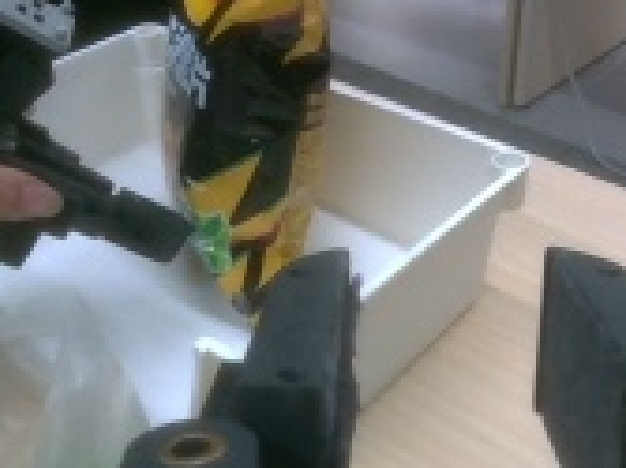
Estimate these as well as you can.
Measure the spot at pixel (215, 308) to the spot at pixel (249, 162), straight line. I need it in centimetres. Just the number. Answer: 9
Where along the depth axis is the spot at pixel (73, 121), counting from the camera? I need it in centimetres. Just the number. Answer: 53
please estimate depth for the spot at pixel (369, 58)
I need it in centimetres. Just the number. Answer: 219
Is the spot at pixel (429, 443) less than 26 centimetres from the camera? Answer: nope
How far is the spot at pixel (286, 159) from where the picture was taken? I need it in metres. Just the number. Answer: 0.40
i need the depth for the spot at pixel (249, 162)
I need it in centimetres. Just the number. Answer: 40
